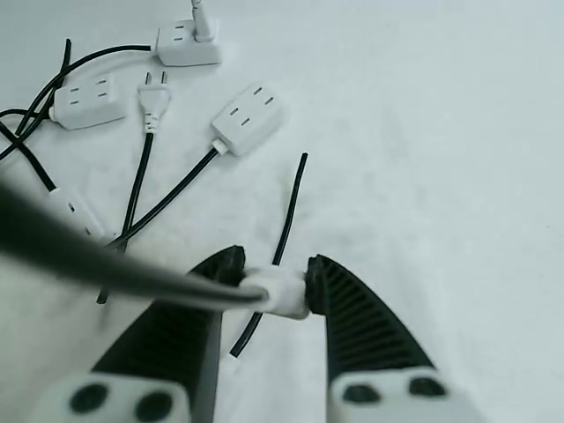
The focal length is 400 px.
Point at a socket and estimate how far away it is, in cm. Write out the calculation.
Pixel: (189, 43)
Edge pixels: (157, 43), (216, 43)
Span in pixels = 216 - 157 = 59 px
Actual span ≈ 4.5 cm
Depth = focal length * actual span / span in pixels = 400 * 4.5 / 59 = 30.5 cm
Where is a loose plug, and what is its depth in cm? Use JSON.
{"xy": [151, 97], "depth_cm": 29.4}
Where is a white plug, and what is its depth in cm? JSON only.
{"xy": [280, 292], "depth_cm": 12.5}
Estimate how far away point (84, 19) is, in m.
0.35
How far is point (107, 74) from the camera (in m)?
0.29
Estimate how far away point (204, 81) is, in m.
0.31
